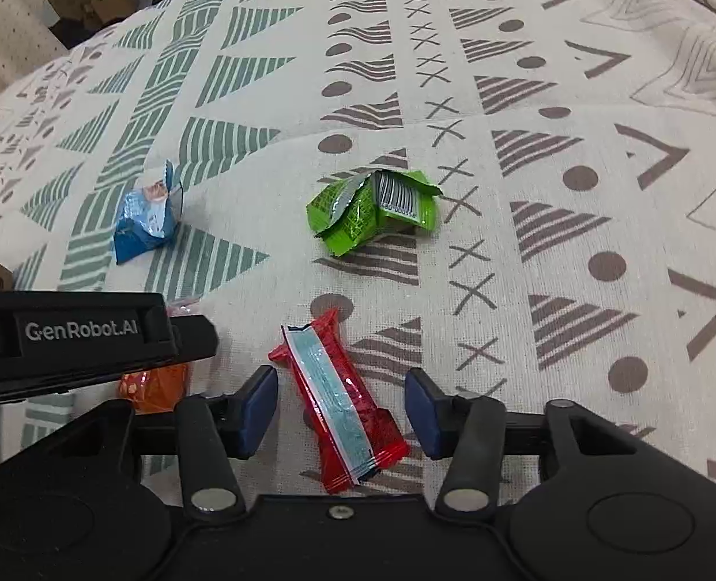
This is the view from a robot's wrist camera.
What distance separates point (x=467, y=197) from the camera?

19.1cm.

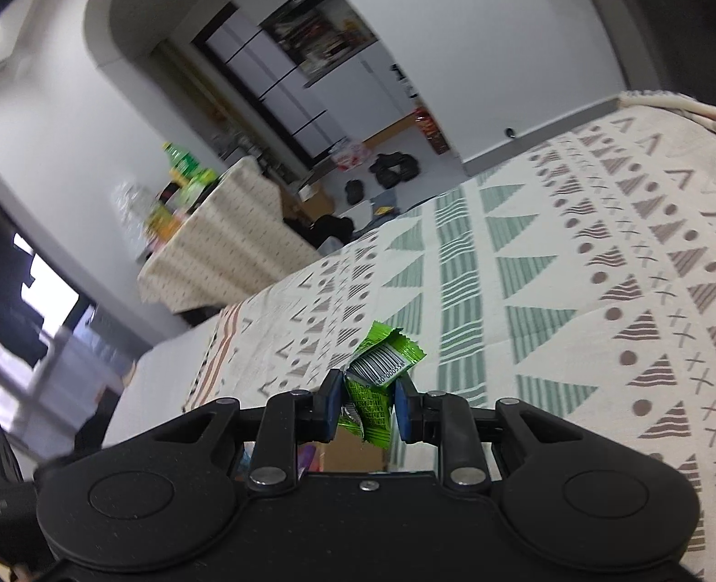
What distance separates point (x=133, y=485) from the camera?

4.5cm.

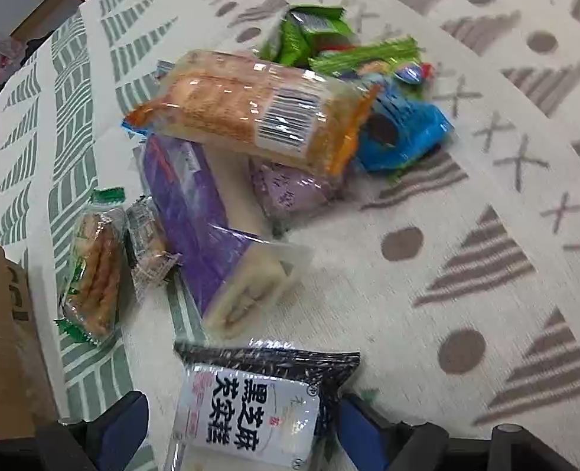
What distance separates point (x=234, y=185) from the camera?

18.0cm.

